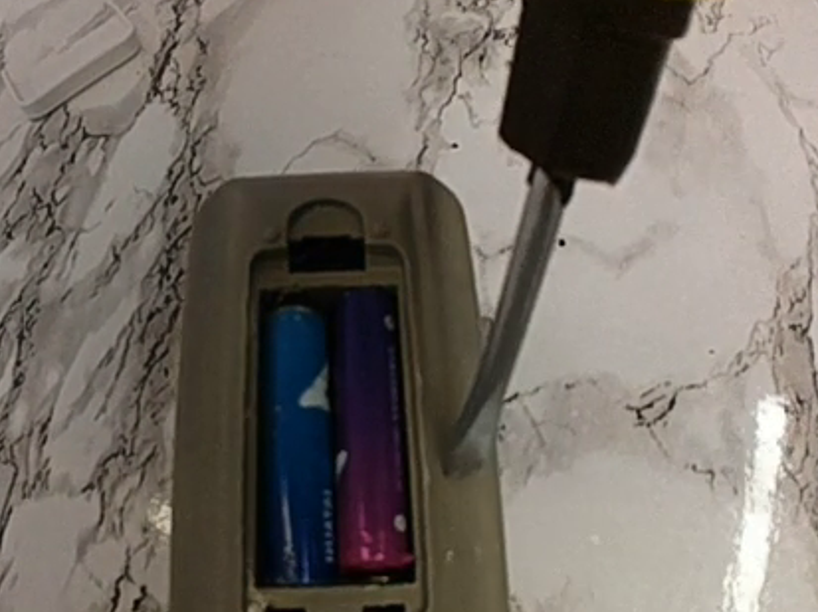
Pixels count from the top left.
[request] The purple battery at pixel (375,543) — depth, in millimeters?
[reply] 86 millimeters
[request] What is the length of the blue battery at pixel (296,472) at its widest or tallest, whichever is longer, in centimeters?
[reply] 4.1 centimeters
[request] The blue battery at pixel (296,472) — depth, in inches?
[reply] 3.6 inches
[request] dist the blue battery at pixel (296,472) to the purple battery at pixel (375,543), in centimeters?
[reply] 1.5 centimeters
